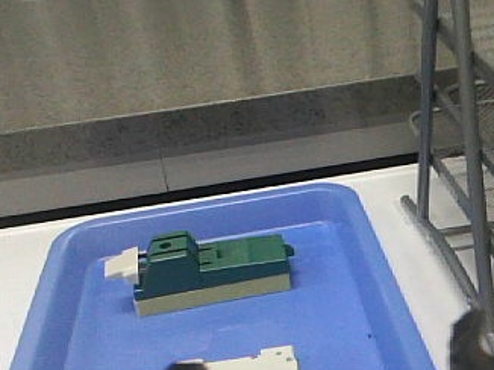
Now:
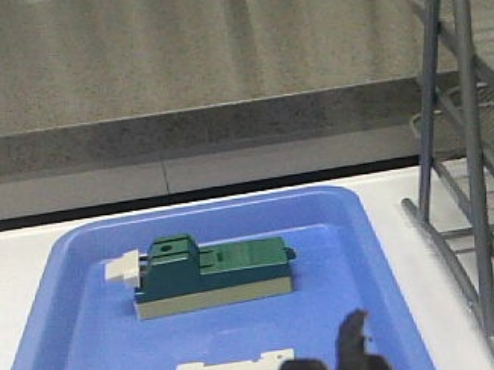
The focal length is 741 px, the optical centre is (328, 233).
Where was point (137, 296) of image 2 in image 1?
[136, 293]
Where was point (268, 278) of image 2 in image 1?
[268, 275]
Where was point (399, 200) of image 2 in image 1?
[398, 198]
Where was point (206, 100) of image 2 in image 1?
[205, 98]
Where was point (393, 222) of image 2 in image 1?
[392, 219]
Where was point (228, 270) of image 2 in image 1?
[227, 267]
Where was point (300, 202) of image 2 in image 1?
[299, 199]
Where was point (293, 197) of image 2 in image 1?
[292, 195]
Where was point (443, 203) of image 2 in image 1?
[441, 201]
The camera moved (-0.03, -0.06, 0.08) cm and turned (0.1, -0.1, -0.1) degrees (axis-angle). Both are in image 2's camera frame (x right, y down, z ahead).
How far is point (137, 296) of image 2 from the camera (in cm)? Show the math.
Match in image 1: (136, 293)
Lens distortion: small
Without the rotation = (136, 293) rotated by (-0.1, 0.1, 0.1) degrees = (137, 294)
Parallax in y = 294 - 296 = -2 px, too small to triangulate
Depth ≈ 55.9 cm
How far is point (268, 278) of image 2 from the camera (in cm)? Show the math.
Match in image 1: (268, 275)
Lens distortion: small
Without the rotation = (268, 275) rotated by (-0.1, 0.1, 0.1) degrees = (269, 276)
Parallax in y = 276 - 278 = -2 px, too small to triangulate
Depth ≈ 57.2 cm
